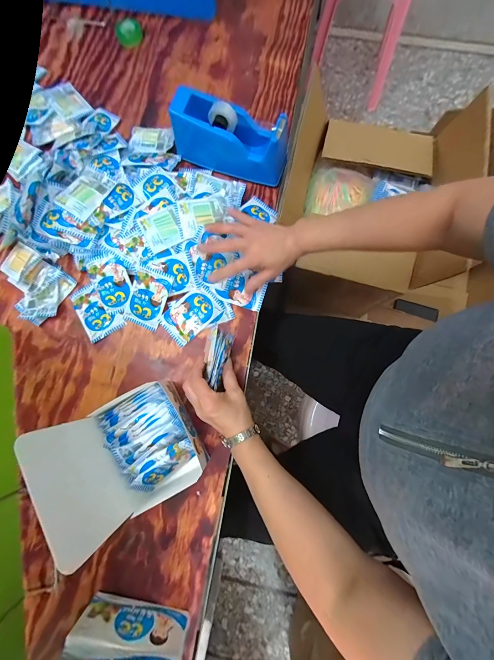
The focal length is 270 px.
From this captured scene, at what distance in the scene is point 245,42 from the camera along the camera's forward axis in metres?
0.615

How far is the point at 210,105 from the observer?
0.471 metres

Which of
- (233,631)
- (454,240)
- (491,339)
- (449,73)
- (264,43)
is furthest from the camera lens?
(449,73)

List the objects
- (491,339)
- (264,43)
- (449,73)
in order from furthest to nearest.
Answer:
(449,73) → (264,43) → (491,339)

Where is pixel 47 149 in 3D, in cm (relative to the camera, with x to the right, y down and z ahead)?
(-41.0, -37.1, 56.4)

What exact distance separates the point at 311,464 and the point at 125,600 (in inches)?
14.11

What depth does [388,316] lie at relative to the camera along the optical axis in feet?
2.972

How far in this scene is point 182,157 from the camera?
540mm

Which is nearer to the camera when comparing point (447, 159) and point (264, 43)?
point (264, 43)

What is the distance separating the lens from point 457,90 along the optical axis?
135.2 cm

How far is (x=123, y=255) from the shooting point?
47.6 centimetres

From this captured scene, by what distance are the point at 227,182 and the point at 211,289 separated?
8.34 inches

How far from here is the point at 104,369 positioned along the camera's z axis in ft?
1.556

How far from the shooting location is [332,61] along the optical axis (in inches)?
57.97

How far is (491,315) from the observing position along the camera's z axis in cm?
19.0

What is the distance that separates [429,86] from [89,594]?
7.281ft

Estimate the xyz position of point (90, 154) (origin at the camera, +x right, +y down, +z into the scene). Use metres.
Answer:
(-0.292, -0.327, 0.512)

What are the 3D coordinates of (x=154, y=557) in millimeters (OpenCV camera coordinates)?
(-140, 346, 417)

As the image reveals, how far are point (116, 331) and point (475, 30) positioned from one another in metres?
2.249

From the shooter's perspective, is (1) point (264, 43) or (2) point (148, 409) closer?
(2) point (148, 409)

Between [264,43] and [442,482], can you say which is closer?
[442,482]

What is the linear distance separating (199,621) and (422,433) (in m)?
0.456

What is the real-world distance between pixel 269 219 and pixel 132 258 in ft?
0.834
